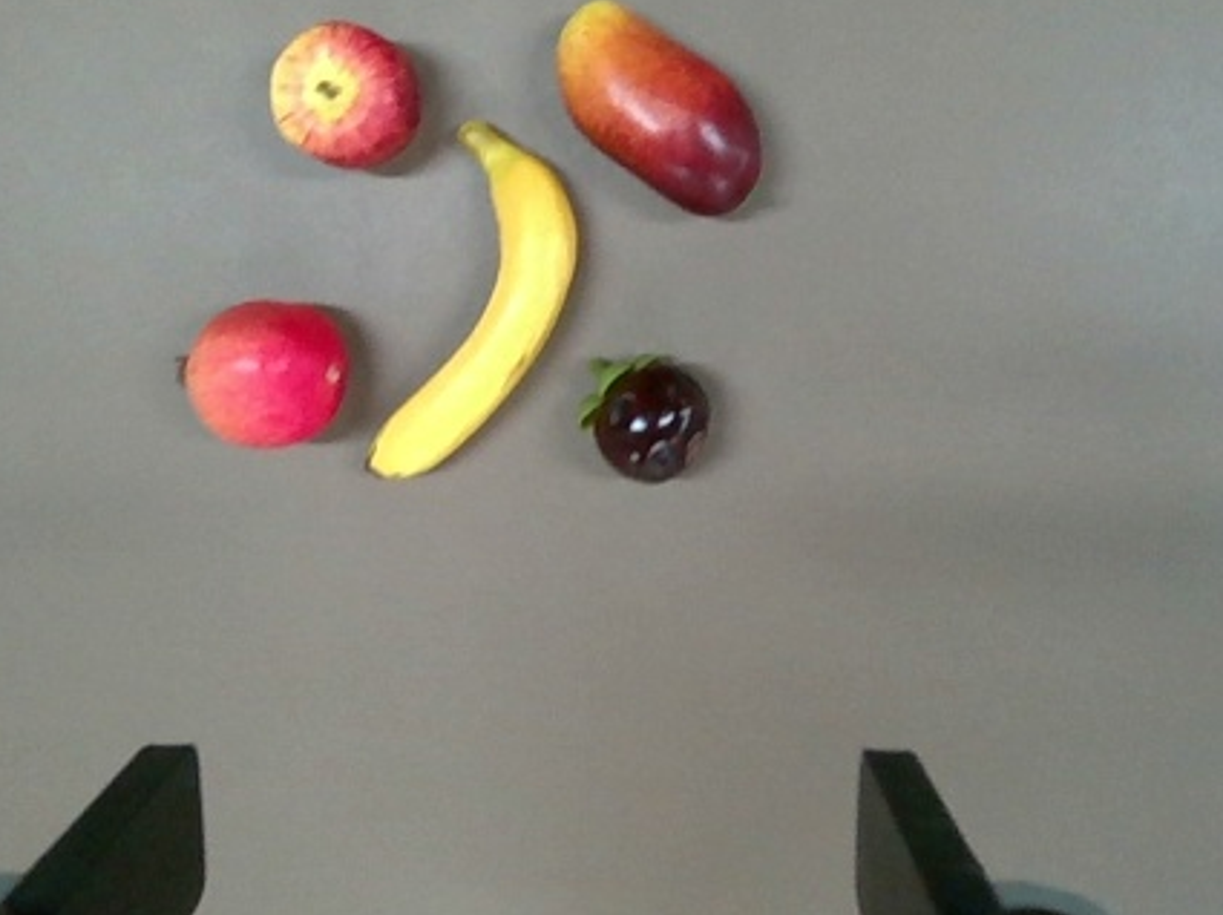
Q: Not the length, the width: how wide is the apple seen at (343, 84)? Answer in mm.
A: 69
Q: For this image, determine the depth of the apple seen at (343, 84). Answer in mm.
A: 529
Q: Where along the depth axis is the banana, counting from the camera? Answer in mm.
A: 556
